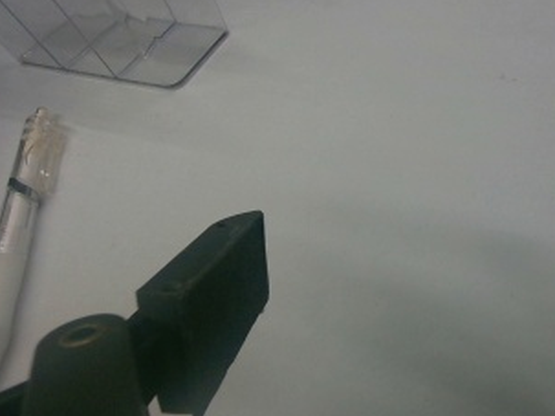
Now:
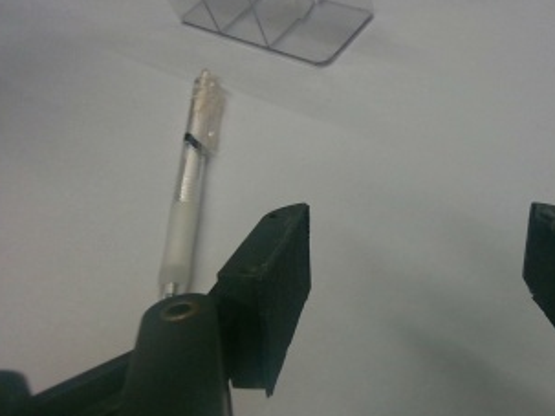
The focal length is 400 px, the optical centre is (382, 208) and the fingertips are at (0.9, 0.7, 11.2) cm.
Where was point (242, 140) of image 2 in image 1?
[82, 176]
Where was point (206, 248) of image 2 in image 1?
[32, 302]
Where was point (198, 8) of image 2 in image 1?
[36, 49]
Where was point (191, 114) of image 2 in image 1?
[19, 157]
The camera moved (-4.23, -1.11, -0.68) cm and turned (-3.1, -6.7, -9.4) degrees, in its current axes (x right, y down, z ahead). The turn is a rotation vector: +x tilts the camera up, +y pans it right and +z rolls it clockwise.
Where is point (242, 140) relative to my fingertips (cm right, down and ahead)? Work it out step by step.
Match in image 1: (82, 176)
Lens distortion: small
Corrected for the turn = (82, 176) rotated by (3.1, 6.7, 9.4) degrees = (157, 116)
Shift in x = 157 − 242 = -85 px
Pixels from centre = 157 − 382 = -225 px
Depth = (focal length × move right − pixels from centre × move ahead) ÷ shift = (400 × (-4.23) − (-225) × (-0.68)) ÷ (-85) = (-1692 − 153) ÷ (-85) = -1845 ÷ (-85) = 21.7 cm
Right of the camera = (x − centre x) × depth ÷ focal length = (242 − 382) × 21.7 ÷ 400 = -7.6 cm
Down from the camera = (y − centre y) × depth ÷ focal length = (140 − 208) × 21.7 ÷ 400 = -3.7 cm
From the fingertips = (right, down, depth) − fingertips = (-7.6, -3.7, 21.7) − (0.9, 0.7, 11.2) = (-8.5, -4.4, 10.5) cm
Would the fingertips close on that exact spot? no
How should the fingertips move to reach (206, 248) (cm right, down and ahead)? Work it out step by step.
Match in image 1: (32, 302)
Lens distortion: small
Corrected for the turn = (32, 302) rotated by (3.1, 6.7, 9.4) degrees = (102, 223)
Shift in x = 102 − 206 = -104 px
Pixels from centre = 102 − 382 = -280 px
Depth = (focal length × move right − pixels from centre × move ahead) ÷ shift = (400 × (-4.23) − (-280) × (-0.68)) ÷ (-104) = (-1692 − 190.4) ÷ (-104) = -1882.4 ÷ (-104) = 18.1 cm
Right of the camera = (x − centre x) × depth ÷ focal length = (206 − 382) × 18.1 ÷ 400 = -8.0 cm
Down from the camera = (y − centre y) × depth ÷ focal length = (248 − 208) × 18.1 ÷ 400 = 1.8 cm
From the fingertips = (right, down, depth) − fingertips = (-8.0, 1.8, 18.1) − (0.9, 0.7, 11.2) = (-8.9, 1.1, 6.9) cm
Would the fingertips close on that exact spot? no
